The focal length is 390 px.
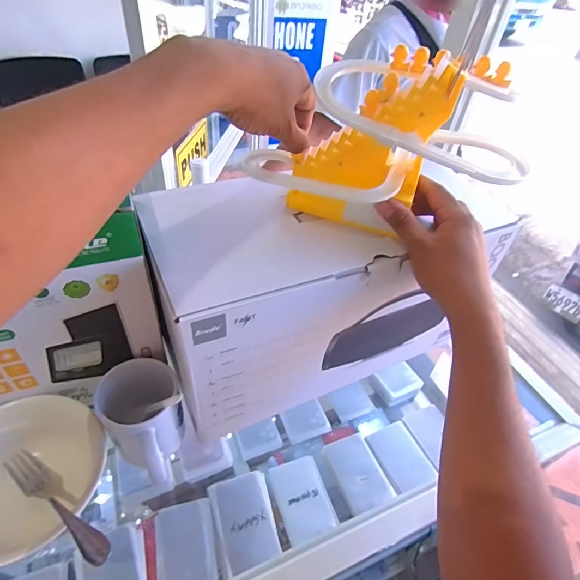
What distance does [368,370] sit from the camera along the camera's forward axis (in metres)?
0.541

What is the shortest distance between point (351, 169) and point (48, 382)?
0.394 metres

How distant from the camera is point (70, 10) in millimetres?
2154

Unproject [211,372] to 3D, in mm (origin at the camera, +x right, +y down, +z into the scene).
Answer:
(-76, 80, 374)

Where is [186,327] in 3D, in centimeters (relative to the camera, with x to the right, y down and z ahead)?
(-8.6, 3.1, 32.1)

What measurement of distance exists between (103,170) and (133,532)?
0.591 metres

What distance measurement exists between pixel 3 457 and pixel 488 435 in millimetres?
476

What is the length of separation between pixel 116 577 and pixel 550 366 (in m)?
2.063

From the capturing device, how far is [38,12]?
2050 mm

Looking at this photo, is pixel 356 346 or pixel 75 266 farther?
pixel 356 346

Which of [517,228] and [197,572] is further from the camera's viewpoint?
[197,572]

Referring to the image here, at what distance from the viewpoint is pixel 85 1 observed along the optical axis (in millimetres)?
2145

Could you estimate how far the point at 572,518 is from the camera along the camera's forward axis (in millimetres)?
1452

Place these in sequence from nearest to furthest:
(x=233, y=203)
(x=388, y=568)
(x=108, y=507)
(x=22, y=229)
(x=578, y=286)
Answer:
(x=22, y=229)
(x=233, y=203)
(x=108, y=507)
(x=388, y=568)
(x=578, y=286)

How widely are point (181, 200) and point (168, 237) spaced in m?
0.063

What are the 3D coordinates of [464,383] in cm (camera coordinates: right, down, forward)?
(15.4, 8.3, 34.1)

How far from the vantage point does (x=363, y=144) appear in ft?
1.233

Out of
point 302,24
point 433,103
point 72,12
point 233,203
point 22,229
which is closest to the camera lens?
point 22,229

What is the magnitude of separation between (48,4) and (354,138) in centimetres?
253.2

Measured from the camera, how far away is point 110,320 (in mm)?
395

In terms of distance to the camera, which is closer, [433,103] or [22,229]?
[22,229]

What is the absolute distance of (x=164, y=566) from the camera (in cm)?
57.1

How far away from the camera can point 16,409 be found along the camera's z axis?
1.371ft
